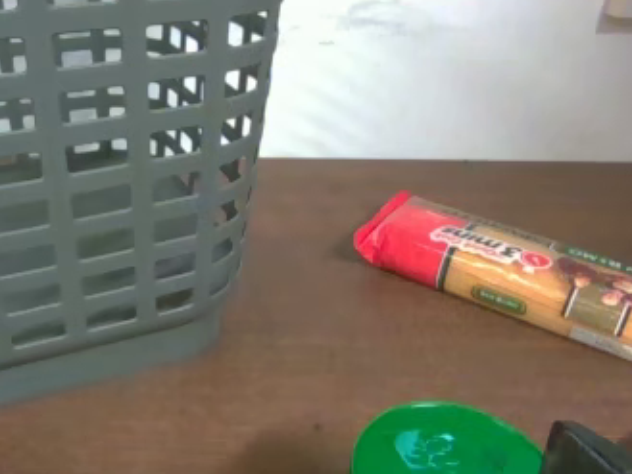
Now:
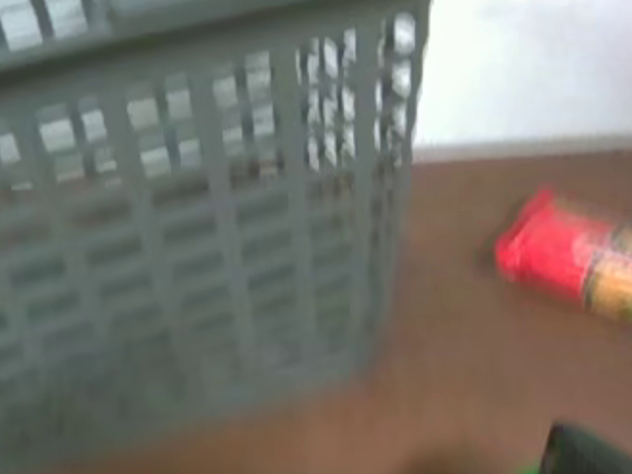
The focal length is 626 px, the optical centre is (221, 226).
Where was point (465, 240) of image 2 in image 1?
[324, 233]
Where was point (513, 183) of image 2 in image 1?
[372, 187]
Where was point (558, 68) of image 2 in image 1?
[414, 82]
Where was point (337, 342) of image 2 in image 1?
[180, 306]
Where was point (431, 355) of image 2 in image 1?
[284, 334]
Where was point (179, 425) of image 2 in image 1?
out of view
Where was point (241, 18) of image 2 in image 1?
out of view
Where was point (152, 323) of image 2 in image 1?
out of view
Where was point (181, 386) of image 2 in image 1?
out of view
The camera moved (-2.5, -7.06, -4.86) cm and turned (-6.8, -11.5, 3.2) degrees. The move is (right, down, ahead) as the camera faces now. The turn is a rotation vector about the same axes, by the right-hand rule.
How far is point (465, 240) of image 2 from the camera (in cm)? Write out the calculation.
Match in image 1: (324, 233)
Lens distortion: small
With the camera's turn undone = (324, 233) rotated by (6.8, 11.5, -3.2) degrees = (459, 147)
Disparity in y = 147 - 240 = -93 px
Pixels from centre = 147 - 226 = -79 px
Depth = (focal length × move down - pixels from centre × move ahead) / disparity = (626 × (-7.06) - (-79) × (-4.86)) / (-93) = (-4419.56 - 383.94) / (-93) = -4803.5 / (-93) = 51.7 cm
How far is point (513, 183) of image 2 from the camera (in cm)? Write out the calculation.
Match in image 1: (372, 187)
Lens distortion: small
With the camera's turn undone = (372, 187) rotated by (6.8, 11.5, -3.2) degrees = (513, 93)
Disparity in y = 93 - 183 = -90 px
Pixels from centre = 93 - 226 = -133 px
Depth = (focal length × move down - pixels from centre × move ahead) / disparity = (626 × (-7.06) - (-133) × (-4.86)) / (-90) = (-4419.56 - 646.38) / (-90) = -5065.94 / (-90) = 56.3 cm
